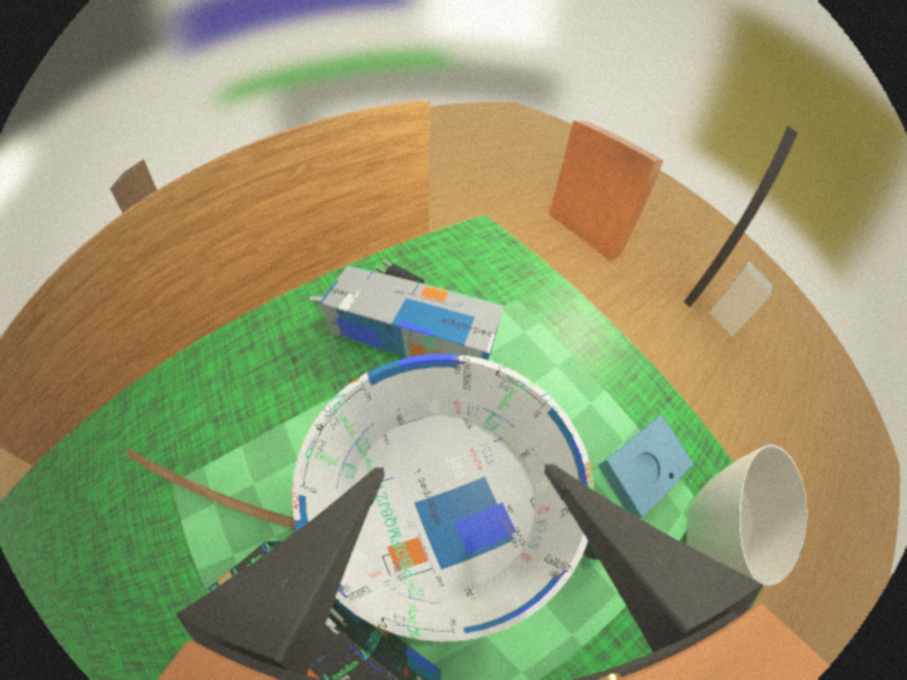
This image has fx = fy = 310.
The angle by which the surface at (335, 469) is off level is 81°.
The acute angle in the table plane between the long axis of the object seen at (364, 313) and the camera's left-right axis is 18°.
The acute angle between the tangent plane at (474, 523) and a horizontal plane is 0°.
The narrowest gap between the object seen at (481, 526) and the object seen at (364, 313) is 3.5 cm.
